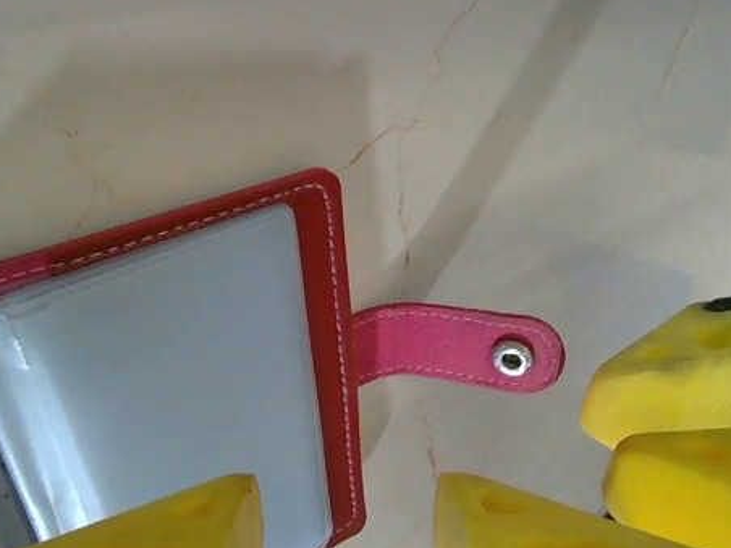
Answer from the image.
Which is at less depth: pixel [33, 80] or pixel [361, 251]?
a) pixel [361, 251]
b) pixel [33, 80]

b) pixel [33, 80]

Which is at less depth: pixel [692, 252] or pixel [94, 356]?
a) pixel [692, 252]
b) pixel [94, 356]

b) pixel [94, 356]

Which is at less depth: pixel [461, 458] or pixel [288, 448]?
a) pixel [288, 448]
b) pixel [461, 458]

a) pixel [288, 448]

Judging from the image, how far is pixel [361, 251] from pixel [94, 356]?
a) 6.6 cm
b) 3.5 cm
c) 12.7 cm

a) 6.6 cm

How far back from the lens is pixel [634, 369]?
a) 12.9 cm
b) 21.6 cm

a) 12.9 cm

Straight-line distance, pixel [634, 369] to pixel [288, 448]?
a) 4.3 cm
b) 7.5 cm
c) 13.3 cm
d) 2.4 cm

b) 7.5 cm

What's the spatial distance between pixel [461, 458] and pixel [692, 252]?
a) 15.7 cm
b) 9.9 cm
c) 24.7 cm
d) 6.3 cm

a) 15.7 cm

